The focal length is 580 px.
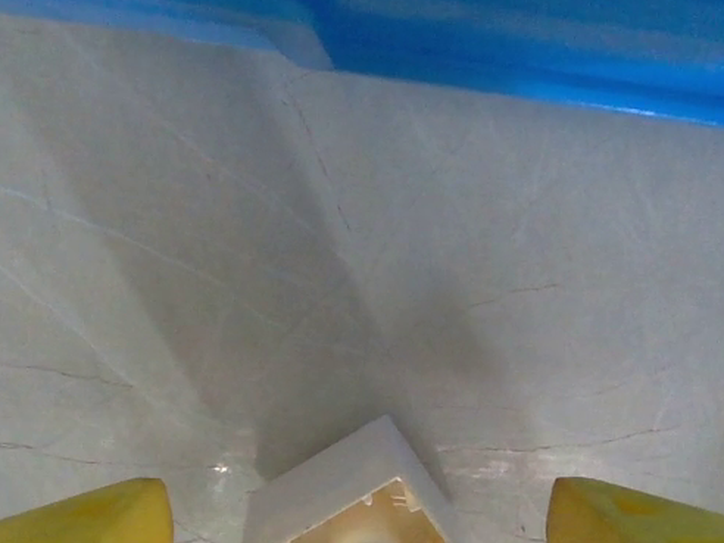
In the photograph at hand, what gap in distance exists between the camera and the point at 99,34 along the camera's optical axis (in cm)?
9.3

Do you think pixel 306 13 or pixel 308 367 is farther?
pixel 308 367

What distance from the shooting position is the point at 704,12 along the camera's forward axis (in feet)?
0.308

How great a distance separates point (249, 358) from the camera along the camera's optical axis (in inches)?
4.26

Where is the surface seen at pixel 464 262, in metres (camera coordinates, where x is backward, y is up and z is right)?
(-0.107, 0.002, 0.019)

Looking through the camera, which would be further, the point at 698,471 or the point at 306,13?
the point at 698,471

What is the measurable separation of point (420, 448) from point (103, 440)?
0.062 metres

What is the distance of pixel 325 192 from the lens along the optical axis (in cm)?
10.2

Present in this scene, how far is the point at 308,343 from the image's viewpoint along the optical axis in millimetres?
108

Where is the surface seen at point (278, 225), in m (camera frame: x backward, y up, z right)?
(-0.103, 0.008, -0.015)

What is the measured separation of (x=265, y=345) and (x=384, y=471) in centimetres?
3.2

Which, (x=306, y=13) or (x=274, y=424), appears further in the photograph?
(x=274, y=424)

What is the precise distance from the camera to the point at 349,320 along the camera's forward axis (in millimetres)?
108

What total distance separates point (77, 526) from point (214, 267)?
1.85 inches

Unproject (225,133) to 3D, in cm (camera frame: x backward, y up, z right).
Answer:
(-9.8, 2.3, -2.3)

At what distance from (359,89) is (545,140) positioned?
34 millimetres

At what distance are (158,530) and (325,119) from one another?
0.071 meters

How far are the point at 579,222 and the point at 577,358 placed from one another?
0.089 ft

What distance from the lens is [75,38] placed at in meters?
0.093

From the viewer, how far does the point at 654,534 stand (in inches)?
2.72

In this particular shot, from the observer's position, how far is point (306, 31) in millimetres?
91
